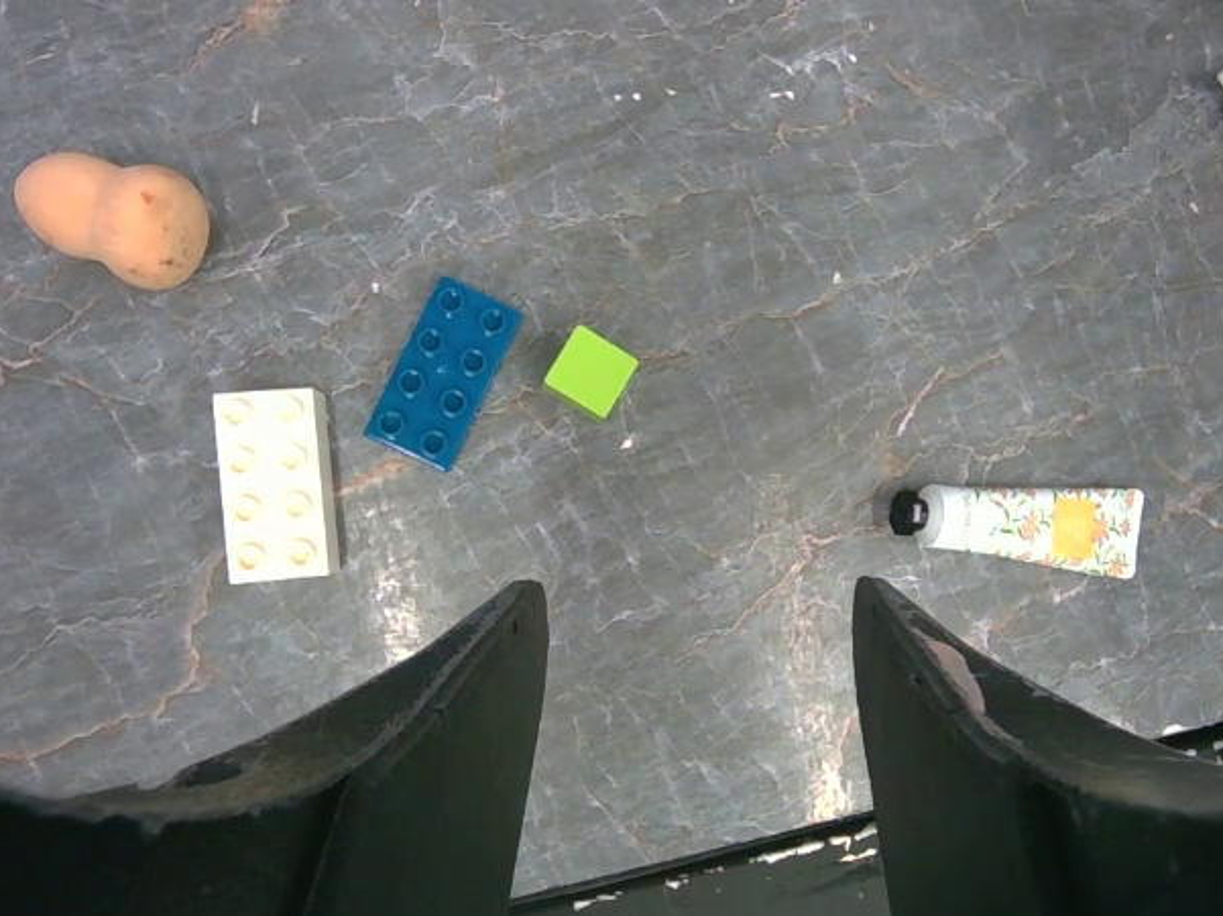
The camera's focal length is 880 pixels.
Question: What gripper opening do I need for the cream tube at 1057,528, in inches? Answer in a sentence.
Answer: Side to side, the width of the cream tube at 1057,528 is about 1.1 in.

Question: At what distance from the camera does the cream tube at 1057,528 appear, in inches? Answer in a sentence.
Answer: Relative to the camera, the cream tube at 1057,528 sits at a depth of 13.9 in.

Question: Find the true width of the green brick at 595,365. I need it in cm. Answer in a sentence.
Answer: The real width of the green brick at 595,365 is roughly 2.5 cm.

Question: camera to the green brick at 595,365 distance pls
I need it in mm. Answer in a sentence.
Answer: Along the camera's viewing axis, the green brick at 595,365 is 305 mm out.

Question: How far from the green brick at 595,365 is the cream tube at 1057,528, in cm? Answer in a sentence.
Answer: The straight-line distance between the cream tube at 1057,528 and the green brick at 595,365 is 19.5 cm.

